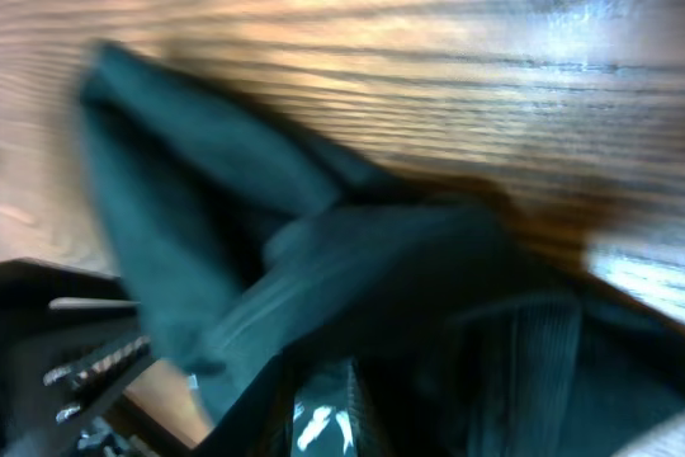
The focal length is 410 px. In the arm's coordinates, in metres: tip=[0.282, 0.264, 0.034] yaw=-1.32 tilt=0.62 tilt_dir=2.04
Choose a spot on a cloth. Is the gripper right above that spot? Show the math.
Cloth: at (330, 290)
Where the gripper would land: (333, 360)
Offset right in the image ~ -0.008 m
Offset up in the image ~ 0.012 m
Image right, in the arm's axes = (cos(yaw), sin(yaw)) = (cos(-1.32), sin(-1.32)) = (0.248, -0.969)
Image up, in the arm's axes = (-sin(yaw), cos(yaw)) = (0.969, 0.248)
Move = offset right * image right + offset up * image up = -0.008 * (0.248, -0.969) + 0.012 * (0.969, 0.248) = (0.010, 0.011) m
Target = tip + move = (0.282, 0.264) + (0.010, 0.011) = (0.292, 0.275) m
Distance to move = sqrt(0.010**2 + 0.011**2) = 0.015 m
Lined up (within 0.02 m)? 0.015 < 0.02, so yes
